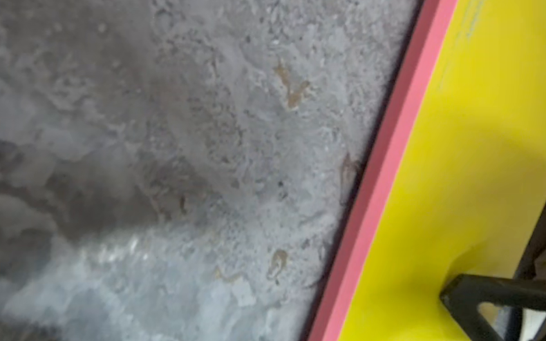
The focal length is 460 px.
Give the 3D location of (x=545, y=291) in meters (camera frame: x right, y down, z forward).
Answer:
(0.109, 0.044, 0.202)

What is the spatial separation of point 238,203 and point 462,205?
121 mm

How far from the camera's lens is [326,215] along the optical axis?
0.141m

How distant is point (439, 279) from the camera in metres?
0.208

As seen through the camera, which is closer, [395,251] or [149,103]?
[149,103]

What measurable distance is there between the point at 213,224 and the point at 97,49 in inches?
1.90

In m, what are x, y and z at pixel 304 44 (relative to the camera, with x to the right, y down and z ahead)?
(0.007, -0.029, 0.110)

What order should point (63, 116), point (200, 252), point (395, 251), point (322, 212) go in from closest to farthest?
1. point (63, 116)
2. point (200, 252)
3. point (322, 212)
4. point (395, 251)

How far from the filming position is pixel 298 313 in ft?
0.484

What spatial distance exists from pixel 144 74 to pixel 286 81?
0.038m

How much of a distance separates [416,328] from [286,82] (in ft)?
0.453

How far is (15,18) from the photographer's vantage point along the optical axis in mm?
66

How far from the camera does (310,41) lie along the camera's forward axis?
0.111 m

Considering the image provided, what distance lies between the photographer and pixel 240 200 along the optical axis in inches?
4.45

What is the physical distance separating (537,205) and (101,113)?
0.888 ft

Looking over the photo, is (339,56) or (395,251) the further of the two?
(395,251)

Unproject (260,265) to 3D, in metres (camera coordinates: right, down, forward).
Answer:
(-0.004, 0.023, 0.127)

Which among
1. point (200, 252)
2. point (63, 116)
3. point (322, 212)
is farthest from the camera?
point (322, 212)

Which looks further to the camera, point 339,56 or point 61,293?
point 339,56

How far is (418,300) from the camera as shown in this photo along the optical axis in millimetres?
199

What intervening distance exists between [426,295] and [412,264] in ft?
0.089

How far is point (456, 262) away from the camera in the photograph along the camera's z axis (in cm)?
21.6

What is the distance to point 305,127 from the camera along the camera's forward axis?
12.1 cm
